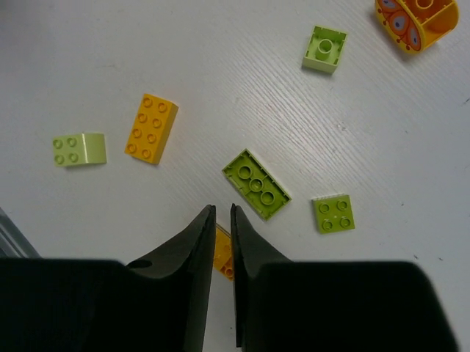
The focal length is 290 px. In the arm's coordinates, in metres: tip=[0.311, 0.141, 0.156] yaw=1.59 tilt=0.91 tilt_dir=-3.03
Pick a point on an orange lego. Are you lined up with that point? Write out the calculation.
Orange lego: pixel (157, 111)
Going straight down, the gripper lands at: (243, 200)
Offset right in the image ≈ -0.085 m
Offset up in the image ≈ 0.087 m
Image right, in the arm's axes = (cos(yaw), sin(yaw)) = (cos(1.59), sin(1.59)) = (-0.019, 1.000)
Image up, in the arm's axes = (-sin(yaw), cos(yaw)) = (-1.000, -0.019)
Move = offset right × image right + offset up × image up = -0.085 × (-0.019, 1.000) + 0.087 × (-1.000, -0.019) = (-0.085, -0.087) m
New position = tip + move = (0.311, 0.141) + (-0.085, -0.087) = (0.226, 0.054) m
Distance to move = √((-0.085)² + (-0.087)²) = 0.122 m
Lined up (within 0.02 m)? 0.122 ≥ 0.02, so no
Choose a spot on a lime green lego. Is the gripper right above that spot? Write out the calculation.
Lime green lego: pixel (245, 172)
Going straight down, the gripper lands at: (243, 200)
Offset right in the image ≈ 0.002 m
Offset up in the image ≈ 0.027 m
Image right, in the arm's axes = (cos(yaw), sin(yaw)) = (cos(1.59), sin(1.59)) = (-0.019, 1.000)
Image up, in the arm's axes = (-sin(yaw), cos(yaw)) = (-1.000, -0.019)
Move = offset right × image right + offset up × image up = 0.002 × (-0.019, 1.000) + 0.027 × (-1.000, -0.019) = (-0.027, 0.001) m
New position = tip + move = (0.311, 0.141) + (-0.027, 0.001) = (0.284, 0.142) m
Distance to move = √((-0.027)² + 0.001²) = 0.027 m
Lined up (within 0.02 m)? 0.027 ≥ 0.02, so no
